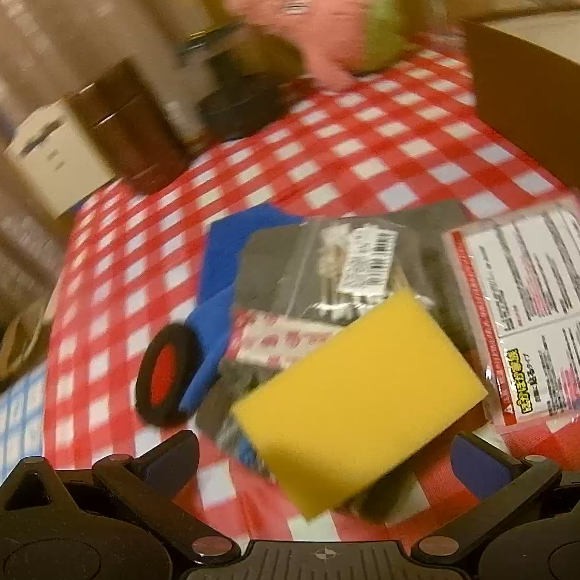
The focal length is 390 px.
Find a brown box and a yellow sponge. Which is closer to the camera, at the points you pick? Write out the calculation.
Brown box: pixel (525, 80), depth ≈ 22.5 cm
Yellow sponge: pixel (358, 405), depth ≈ 17.8 cm
Comparison: 17.8 < 22.5
Answer: yellow sponge
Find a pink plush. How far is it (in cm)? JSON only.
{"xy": [324, 19], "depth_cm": 37.4}
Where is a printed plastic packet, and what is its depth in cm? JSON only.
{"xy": [542, 298], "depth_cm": 20.7}
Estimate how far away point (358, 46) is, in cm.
40.4
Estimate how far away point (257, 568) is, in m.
0.052
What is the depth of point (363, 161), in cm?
35.5
